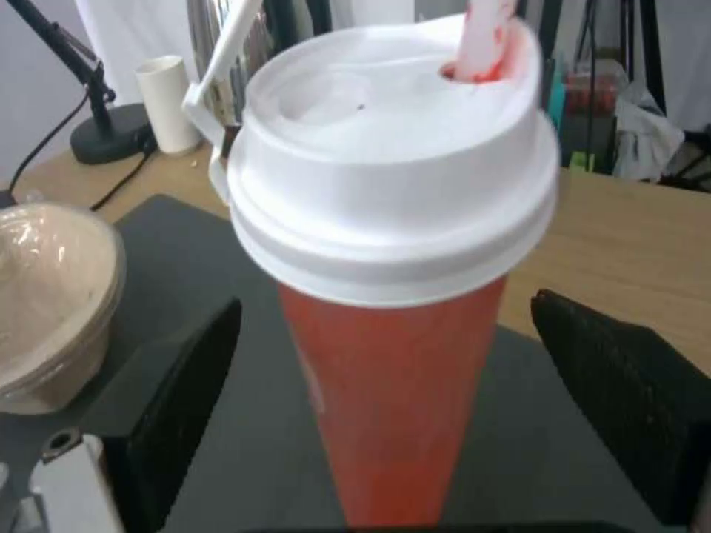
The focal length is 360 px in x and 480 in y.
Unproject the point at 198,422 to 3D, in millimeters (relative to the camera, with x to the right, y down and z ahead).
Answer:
(-43, 31, 97)

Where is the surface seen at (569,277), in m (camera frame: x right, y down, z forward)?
(0.201, 0.006, 0.335)

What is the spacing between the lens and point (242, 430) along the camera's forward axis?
0.26 m

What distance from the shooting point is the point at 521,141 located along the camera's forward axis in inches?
3.06

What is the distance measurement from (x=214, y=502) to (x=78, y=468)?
18.4cm

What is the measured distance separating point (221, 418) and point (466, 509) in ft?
0.57

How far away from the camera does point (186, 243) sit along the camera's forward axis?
0.41m

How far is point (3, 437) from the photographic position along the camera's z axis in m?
0.26

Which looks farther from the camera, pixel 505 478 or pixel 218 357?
pixel 505 478

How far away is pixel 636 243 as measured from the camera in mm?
361

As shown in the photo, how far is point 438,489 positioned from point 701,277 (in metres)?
0.33

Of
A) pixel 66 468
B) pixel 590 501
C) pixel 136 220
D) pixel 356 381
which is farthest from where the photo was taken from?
pixel 136 220

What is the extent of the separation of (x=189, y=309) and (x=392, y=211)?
313mm

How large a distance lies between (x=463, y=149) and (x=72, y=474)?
0.282 ft

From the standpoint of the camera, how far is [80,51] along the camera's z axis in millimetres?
567

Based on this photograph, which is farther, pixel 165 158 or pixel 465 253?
pixel 165 158

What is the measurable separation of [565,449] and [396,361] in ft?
0.65

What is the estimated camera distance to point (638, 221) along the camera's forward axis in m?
0.38

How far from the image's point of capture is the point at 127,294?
1.175 ft

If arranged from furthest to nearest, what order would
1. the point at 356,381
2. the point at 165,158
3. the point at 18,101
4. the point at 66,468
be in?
the point at 18,101
the point at 165,158
the point at 356,381
the point at 66,468

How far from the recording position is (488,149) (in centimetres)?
7.2

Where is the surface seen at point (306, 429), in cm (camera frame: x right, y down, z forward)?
(-3.5, 8.5, 25.3)

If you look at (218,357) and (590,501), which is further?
(590,501)
